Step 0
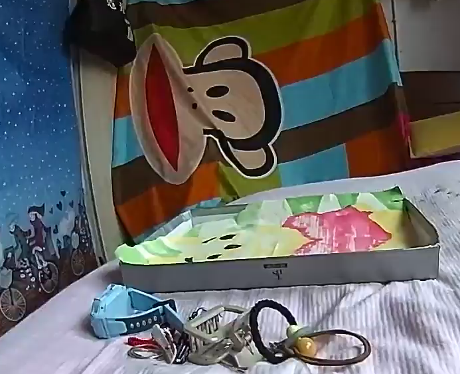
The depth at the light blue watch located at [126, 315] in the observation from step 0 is 37.5 cm.
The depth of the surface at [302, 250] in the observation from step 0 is 49.2 cm.
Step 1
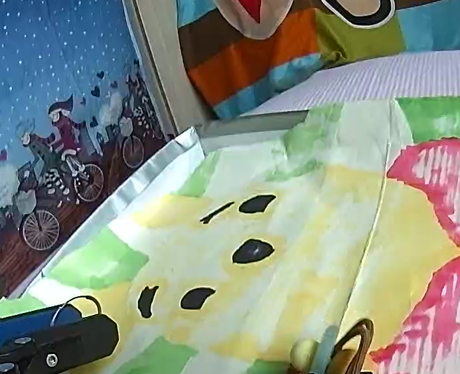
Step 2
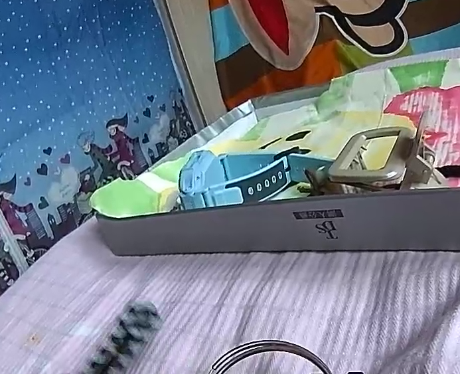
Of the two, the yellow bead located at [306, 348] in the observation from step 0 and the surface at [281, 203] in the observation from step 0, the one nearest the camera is the yellow bead located at [306, 348] in the observation from step 0.
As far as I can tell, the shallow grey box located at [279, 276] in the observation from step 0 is 39.3 cm from the camera.
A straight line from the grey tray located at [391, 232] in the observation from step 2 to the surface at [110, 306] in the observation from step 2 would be 16.3 cm long.
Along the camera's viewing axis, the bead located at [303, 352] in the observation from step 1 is 14.6 cm out.
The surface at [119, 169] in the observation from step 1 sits 107.4 cm from the camera.
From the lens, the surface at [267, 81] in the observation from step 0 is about 183.3 cm away.
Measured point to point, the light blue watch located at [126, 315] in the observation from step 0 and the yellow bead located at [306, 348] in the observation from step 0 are 18.4 cm apart.
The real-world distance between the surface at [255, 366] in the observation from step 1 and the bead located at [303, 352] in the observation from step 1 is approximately 2.0 cm.
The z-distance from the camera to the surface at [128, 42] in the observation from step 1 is 113.4 cm.
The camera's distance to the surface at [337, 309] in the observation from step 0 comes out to 32.4 cm.
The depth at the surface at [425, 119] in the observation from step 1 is 23.3 cm.
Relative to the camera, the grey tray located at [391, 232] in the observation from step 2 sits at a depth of 16.4 cm.
